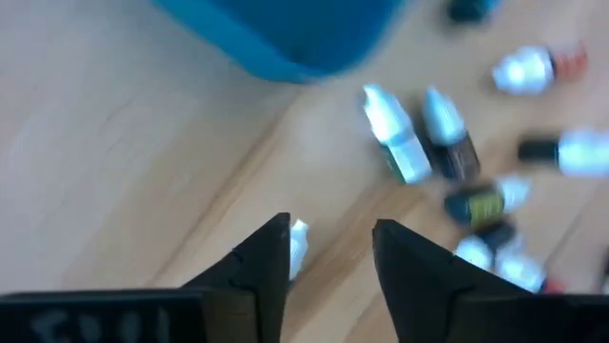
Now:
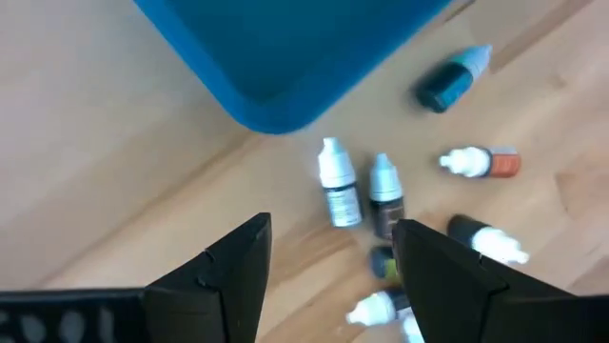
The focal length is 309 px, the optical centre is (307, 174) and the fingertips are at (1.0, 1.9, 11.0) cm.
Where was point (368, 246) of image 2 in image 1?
[441, 195]
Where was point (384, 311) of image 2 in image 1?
[481, 255]
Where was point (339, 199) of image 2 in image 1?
[399, 154]
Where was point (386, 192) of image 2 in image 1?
[450, 135]
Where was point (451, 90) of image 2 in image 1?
out of view
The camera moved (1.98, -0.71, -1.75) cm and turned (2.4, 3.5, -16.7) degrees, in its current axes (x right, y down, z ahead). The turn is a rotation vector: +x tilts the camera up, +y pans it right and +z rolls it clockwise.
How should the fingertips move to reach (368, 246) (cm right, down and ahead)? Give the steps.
Match in image 1: (441, 195)
Lens distortion: small
With the camera's turn undone = (441, 195) rotated by (-2.4, -3.5, 16.7) degrees = (407, 242)
Disparity in x = 407 − 368 = 39 px
Pixels from centre = 407 − 307 = 100 px
Depth = (focal length × move right − pixels from centre × move ahead) / disparity = (309 × 1.98 − 100 × (-1.75)) / 39 = (611.82 − (-175)) / 39 = 786.82 / 39 = 20.2 cm
Right of the camera = (x − centre x) × depth / focal length = (368 − 307) × 20.2 / 309 = 4.0 cm
Down from the camera = (y − centre y) × depth / focal length = (246 − 174) × 20.2 / 309 = 4.7 cm
From the fingertips = (right, down, depth) − fingertips = (4.0, 4.7, 20.2) − (1.0, 1.9, 11.0) = (3.0, 2.8, 9.2) cm
Would closing now pinch that exact spot? no
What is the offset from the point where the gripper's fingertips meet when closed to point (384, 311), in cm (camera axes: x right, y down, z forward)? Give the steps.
Match in image 1: (481, 255)
Lens distortion: small
With the camera's turn undone = (481, 255) rotated by (-2.4, -3.5, 16.7) degrees = (428, 310)
Disparity in x = 428 − 384 = 44 px
Pixels from centre = 428 − 307 = 121 px
Depth = (focal length × move right − pixels from centre × move ahead) / disparity = (309 × 1.98 − 121 × (-1.75)) / 44 = (611.82 − (-211.75)) / 44 = 823.57 / 44 = 18.7 cm
Right of the camera = (x − centre x) × depth / focal length = (384 − 307) × 18.7 / 309 = 4.7 cm
Down from the camera = (y − centre y) × depth / focal length = (311 − 174) × 18.7 / 309 = 8.3 cm
From the fingertips = (right, down, depth) − fingertips = (4.7, 8.3, 18.7) − (1.0, 1.9, 11.0) = (3.7, 6.4, 7.7) cm
Would closing now pinch that exact spot? no
